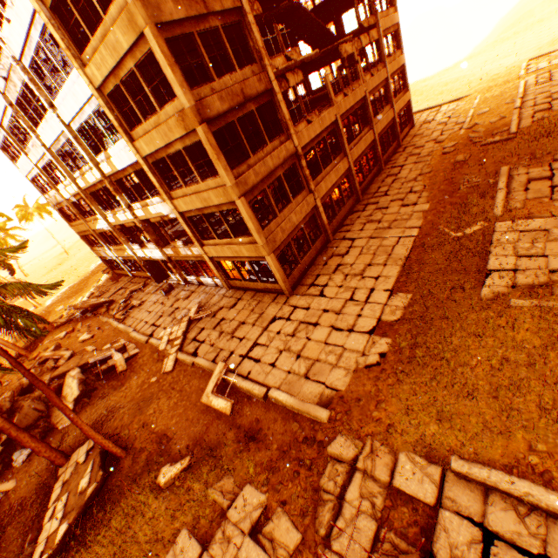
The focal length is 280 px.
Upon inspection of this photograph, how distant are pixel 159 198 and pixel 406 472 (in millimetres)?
15803

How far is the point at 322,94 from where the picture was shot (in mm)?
28188

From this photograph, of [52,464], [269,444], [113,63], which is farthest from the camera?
[52,464]

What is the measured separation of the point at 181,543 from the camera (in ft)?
23.3

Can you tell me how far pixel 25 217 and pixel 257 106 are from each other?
2332 inches

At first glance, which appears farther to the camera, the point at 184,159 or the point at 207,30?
the point at 184,159

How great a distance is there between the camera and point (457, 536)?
5266mm

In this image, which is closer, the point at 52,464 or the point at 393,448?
the point at 393,448

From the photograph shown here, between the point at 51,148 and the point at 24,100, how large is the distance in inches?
112

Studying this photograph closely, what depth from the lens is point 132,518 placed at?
834 cm

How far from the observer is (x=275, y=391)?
10336mm

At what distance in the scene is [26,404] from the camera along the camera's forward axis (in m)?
13.6

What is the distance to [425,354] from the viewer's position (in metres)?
8.96

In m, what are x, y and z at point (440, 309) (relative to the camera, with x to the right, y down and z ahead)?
(5.93, 1.13, 10.23)

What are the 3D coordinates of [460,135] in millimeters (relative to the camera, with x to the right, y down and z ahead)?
(13876, -10948, 21297)

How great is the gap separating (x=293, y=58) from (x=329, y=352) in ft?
47.0

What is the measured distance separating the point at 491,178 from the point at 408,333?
1145cm

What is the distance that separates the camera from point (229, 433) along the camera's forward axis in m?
10.1

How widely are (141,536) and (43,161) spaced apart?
2482 cm

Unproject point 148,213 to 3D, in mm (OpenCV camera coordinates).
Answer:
(-7942, -4011, 17000)

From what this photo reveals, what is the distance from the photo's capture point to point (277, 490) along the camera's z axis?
7.47 meters

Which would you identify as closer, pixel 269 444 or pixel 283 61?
pixel 269 444

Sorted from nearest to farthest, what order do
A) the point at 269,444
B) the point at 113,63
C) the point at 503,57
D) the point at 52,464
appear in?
the point at 269,444, the point at 113,63, the point at 52,464, the point at 503,57
